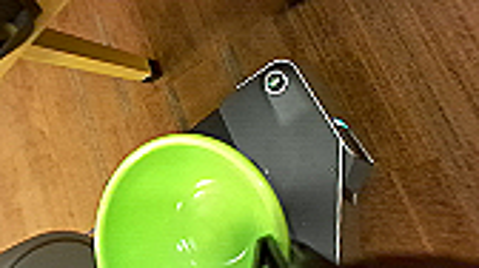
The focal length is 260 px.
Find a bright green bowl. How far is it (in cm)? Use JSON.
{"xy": [189, 209], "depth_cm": 16.5}
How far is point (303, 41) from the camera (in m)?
0.841
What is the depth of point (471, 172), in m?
0.667
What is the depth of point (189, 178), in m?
0.161
